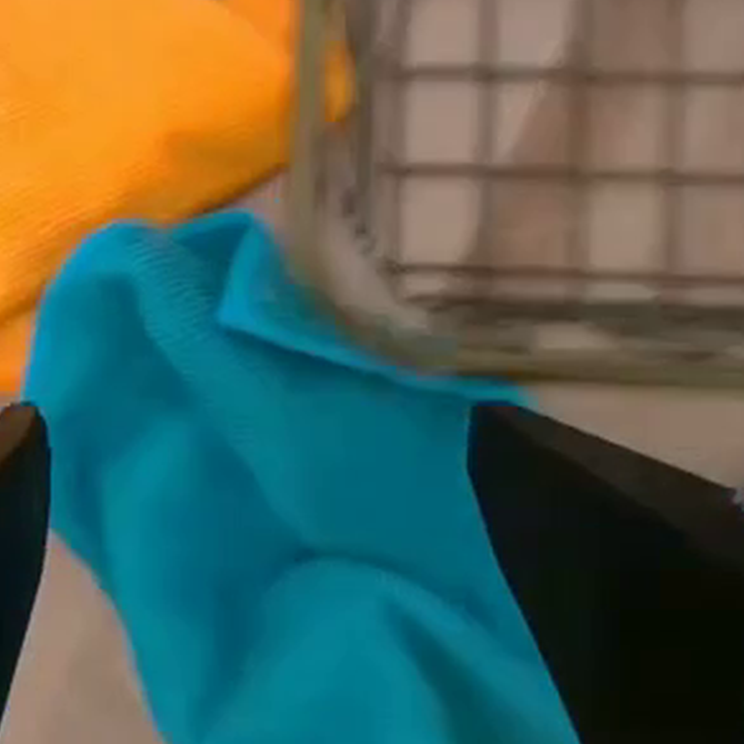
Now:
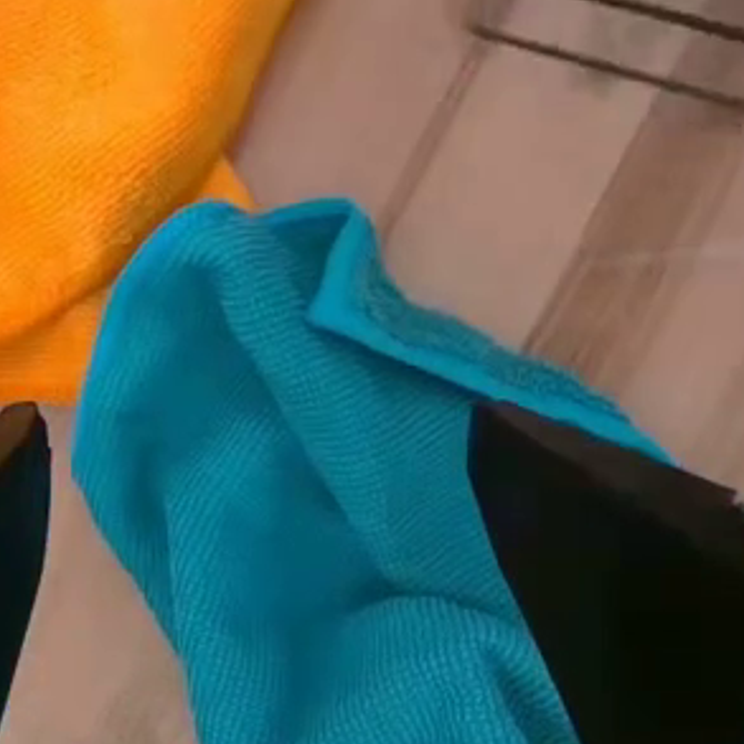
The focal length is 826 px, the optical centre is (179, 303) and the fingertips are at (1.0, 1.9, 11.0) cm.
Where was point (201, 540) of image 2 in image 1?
[140, 524]
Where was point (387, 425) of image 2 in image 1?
[296, 411]
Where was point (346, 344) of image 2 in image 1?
[253, 342]
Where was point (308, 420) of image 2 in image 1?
[225, 411]
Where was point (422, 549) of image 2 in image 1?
[335, 516]
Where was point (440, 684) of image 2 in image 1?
[355, 634]
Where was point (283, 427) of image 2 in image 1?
[203, 420]
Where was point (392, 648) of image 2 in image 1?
[312, 604]
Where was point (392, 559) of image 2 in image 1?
[307, 520]
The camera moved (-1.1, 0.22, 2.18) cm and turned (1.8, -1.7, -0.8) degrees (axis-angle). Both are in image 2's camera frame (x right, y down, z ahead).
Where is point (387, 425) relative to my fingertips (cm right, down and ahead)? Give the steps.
Same point in image 1: (296, 411)
Lens distortion: small
Corrected for the turn = (296, 411) rotated by (-1.8, 1.7, 0.8) degrees = (320, 440)
Shift in x = 320 - 387 = -67 px
Pixels from centre = 320 - 179 = 141 px
Depth = (focal length * move right - pixels from centre * move ahead) / shift = (826 * (-1.1) - 141 * 2.18) / (-67) = (-908.6 - 307.38) / (-67) = -1215.98 / (-67) = 18.1 cm
Right of the camera = (x - centre x) * depth / focal length = (387 - 179) * 18.1 / 826 = 4.6 cm
Down from the camera = (y - centre y) * depth / focal length = (425 - 303) * 18.1 / 826 = 2.7 cm
From the fingertips = (right, down, depth) - fingertips = (4.6, 2.7, 18.1) - (1.0, 1.9, 11.0) = (3.6, 0.8, 7.1) cm
Would the fingertips close on that exact spot? no
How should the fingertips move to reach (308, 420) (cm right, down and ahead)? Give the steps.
Same point in image 1: (225, 411)
Lens distortion: small
Corrected for the turn = (225, 411) rotated by (-1.8, 1.7, 0.8) degrees = (248, 439)
Shift in x = 248 - 308 = -60 px
Pixels from centre = 248 - 179 = 69 px
Depth = (focal length * move right - pixels from centre * move ahead) / shift = (826 * (-1.1) - 69 * 2.18) / (-60) = (-908.6 - 150.42) / (-60) = -1059.02 / (-60) = 17.7 cm
Right of the camera = (x - centre x) * depth / focal length = (308 - 179) * 17.7 / 826 = 2.8 cm
Down from the camera = (y - centre y) * depth / focal length = (420 - 303) * 17.7 / 826 = 2.5 cm
From the fingertips = (right, down, depth) - fingertips = (2.8, 2.5, 17.7) - (1.0, 1.9, 11.0) = (1.8, 0.6, 6.7) cm
Would the fingertips close on that exact spot? no
